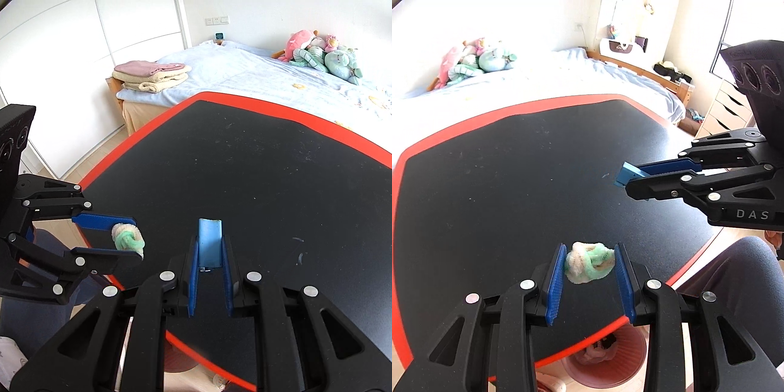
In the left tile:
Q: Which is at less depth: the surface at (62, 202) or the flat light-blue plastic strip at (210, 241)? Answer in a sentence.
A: Depth-wise, of the surface at (62, 202) and the flat light-blue plastic strip at (210, 241), the nearer is the flat light-blue plastic strip at (210, 241).
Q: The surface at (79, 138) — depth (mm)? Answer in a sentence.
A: From the viewpoint of this photo, the surface at (79, 138) is 1203 mm away.
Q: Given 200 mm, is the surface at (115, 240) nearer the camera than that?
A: Yep
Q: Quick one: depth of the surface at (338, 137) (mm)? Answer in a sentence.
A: The surface at (338, 137) has a depth from the camera of 302 mm.
